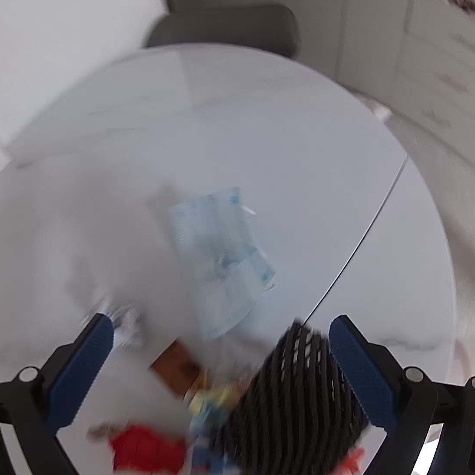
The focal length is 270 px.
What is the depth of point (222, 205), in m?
0.316
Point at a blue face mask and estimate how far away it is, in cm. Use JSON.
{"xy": [221, 260], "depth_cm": 28.6}
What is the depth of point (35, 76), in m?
0.463
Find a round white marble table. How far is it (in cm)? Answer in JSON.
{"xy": [269, 138], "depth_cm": 35.6}
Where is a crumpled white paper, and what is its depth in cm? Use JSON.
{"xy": [128, 327], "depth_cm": 26.5}
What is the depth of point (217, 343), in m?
0.249
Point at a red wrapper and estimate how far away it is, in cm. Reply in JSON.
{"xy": [145, 453], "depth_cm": 17.2}
